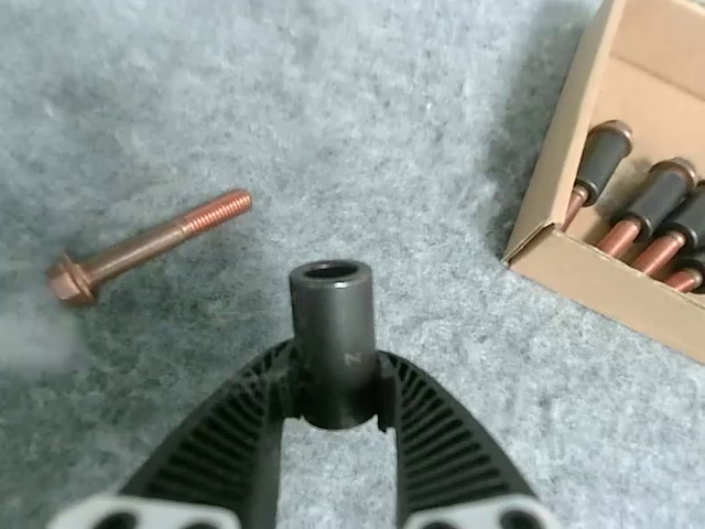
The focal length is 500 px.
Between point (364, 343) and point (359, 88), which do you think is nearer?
point (364, 343)

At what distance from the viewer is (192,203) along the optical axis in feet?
0.633

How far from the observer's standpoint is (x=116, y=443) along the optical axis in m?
0.158

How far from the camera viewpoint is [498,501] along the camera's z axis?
3.06 inches

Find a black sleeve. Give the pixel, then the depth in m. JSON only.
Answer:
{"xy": [332, 314], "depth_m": 0.102}

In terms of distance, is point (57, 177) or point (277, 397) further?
point (57, 177)

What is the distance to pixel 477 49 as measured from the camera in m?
0.255

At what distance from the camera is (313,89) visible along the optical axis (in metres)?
0.225

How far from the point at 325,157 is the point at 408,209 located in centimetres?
4.2

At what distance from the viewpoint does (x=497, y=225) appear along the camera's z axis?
8.56 inches

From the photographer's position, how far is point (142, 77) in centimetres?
20.9

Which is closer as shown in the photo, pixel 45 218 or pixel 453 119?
pixel 45 218

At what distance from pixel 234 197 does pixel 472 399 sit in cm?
11.9

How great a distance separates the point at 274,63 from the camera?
22.6cm

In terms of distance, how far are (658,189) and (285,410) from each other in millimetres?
196

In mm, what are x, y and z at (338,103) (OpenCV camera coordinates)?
(-12, -73, 225)

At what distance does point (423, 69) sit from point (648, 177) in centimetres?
11.6

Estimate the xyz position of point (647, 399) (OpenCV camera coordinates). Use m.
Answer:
(0.113, 0.054, 0.201)
